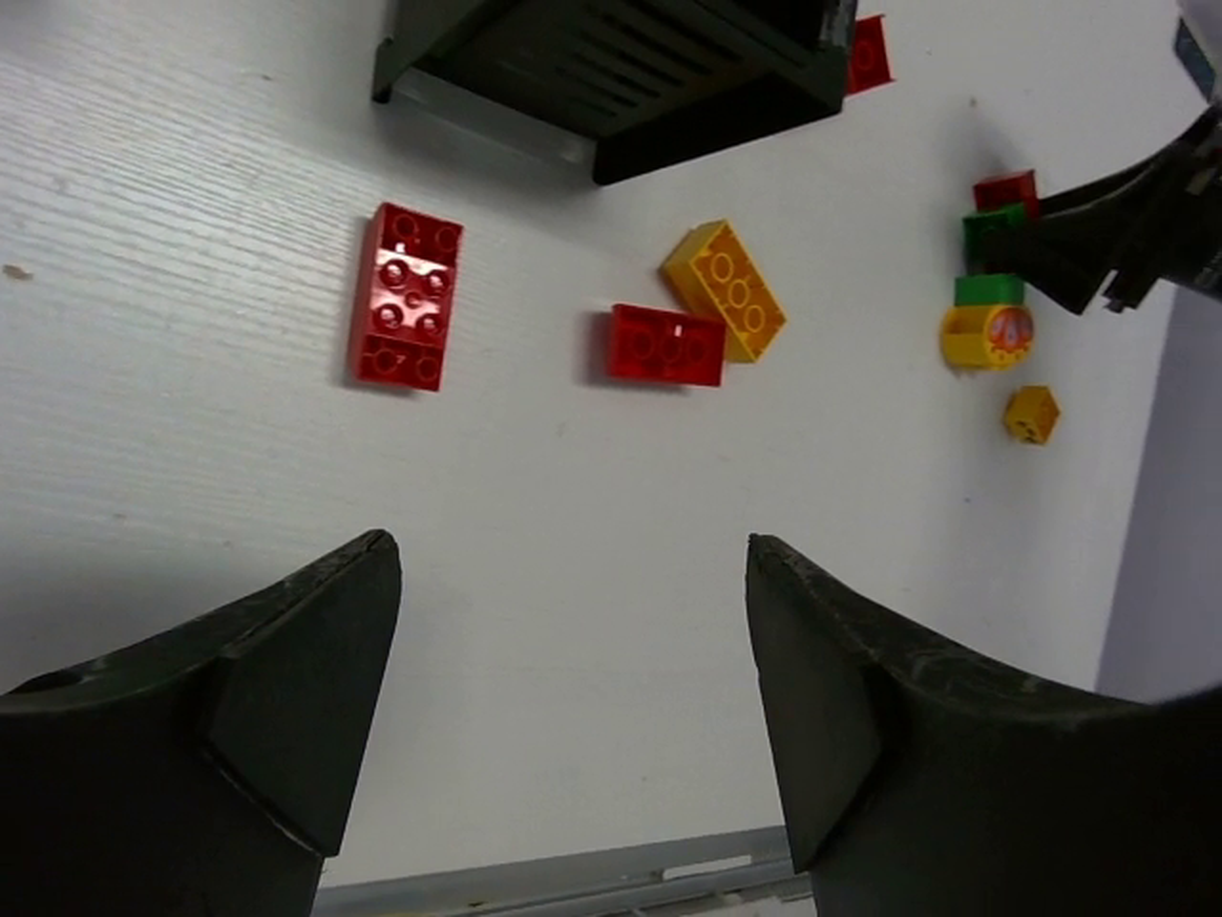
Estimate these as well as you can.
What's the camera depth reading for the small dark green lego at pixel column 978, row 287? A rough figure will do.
49 cm

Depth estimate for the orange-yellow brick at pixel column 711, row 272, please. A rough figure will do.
35 cm

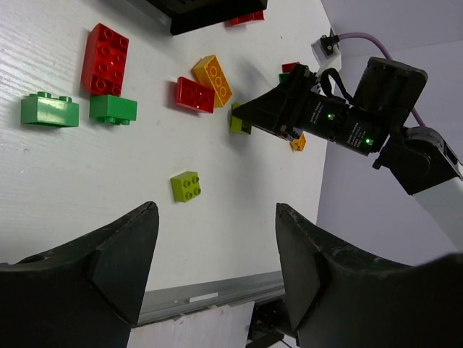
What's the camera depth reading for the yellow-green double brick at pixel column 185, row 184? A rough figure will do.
36 cm

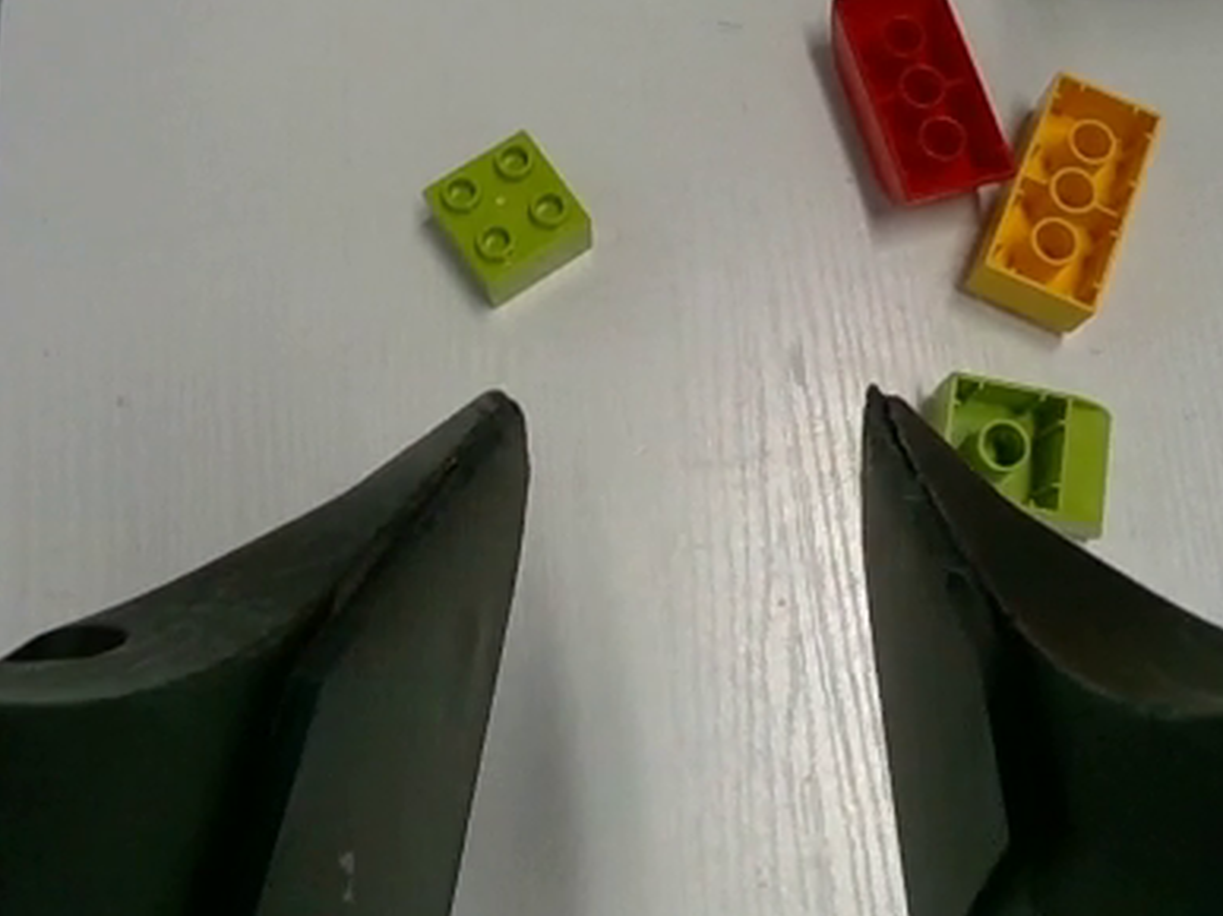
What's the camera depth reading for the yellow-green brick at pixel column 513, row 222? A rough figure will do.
32 cm

